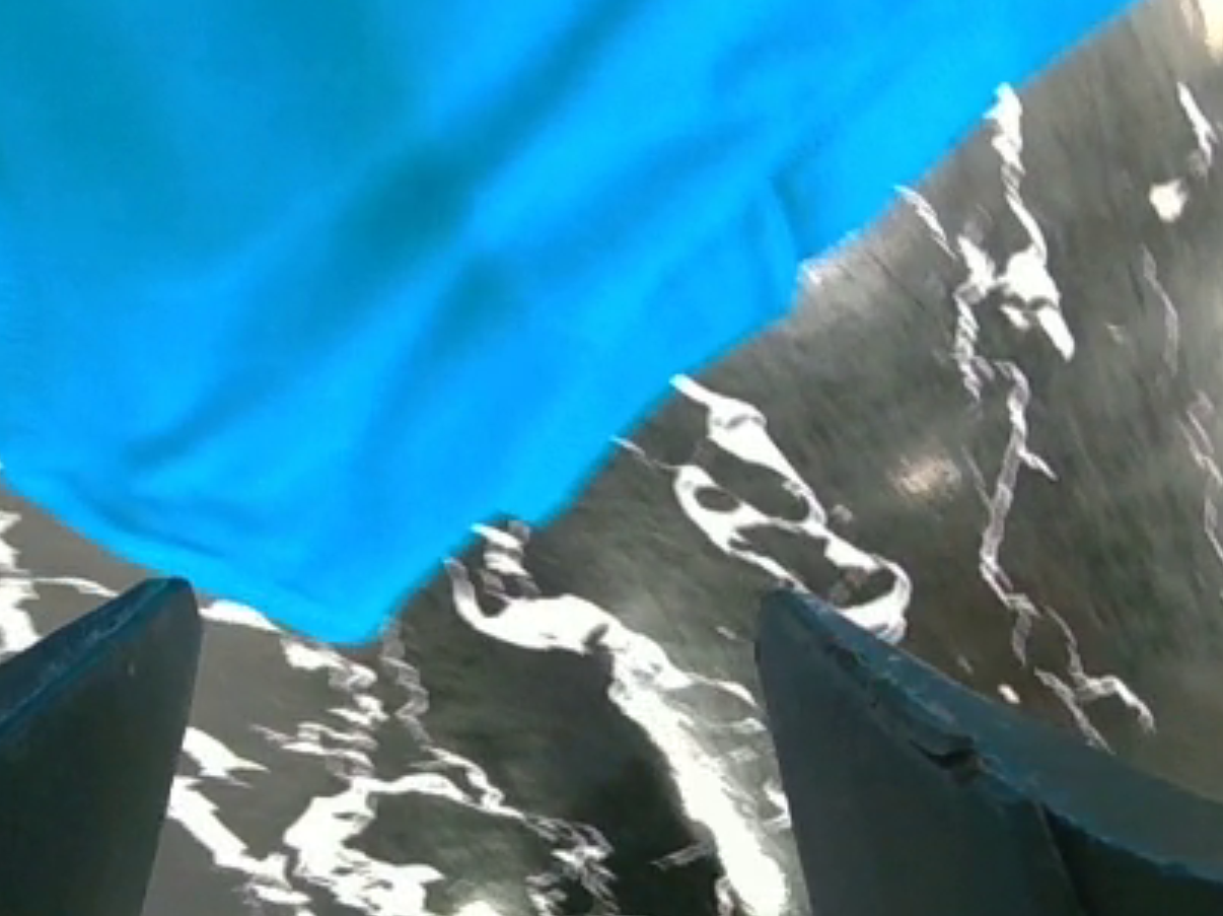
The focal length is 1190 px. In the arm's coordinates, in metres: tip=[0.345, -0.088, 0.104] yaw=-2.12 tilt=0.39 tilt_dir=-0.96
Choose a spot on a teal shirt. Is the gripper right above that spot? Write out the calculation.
Teal shirt: pixel (308, 111)
Where the gripper would land: (413, 362)
Error right in the picture ≈ -0.017 m
Error up in the picture ≈ 0.046 m
Picture right, in the arm's axes = (cos(yaw), sin(yaw)) = (cos(-2.12), sin(-2.12)) = (-0.522, -0.853)
Picture up, in the arm's axes = (-sin(yaw), cos(yaw)) = (0.853, -0.522)
Move = error right × picture right + error up × picture up = -0.017 × (-0.522, -0.853) + 0.046 × (0.853, -0.522) = (0.048, -0.010) m
Goal = tip + move = (0.345, -0.088) + (0.048, -0.010) = (0.393, -0.098) m
Distance to move = √(0.048² + (-0.010)²) = 0.049 m
Lined up (within 0.02 m)? 0.049 ≥ 0.02, so no
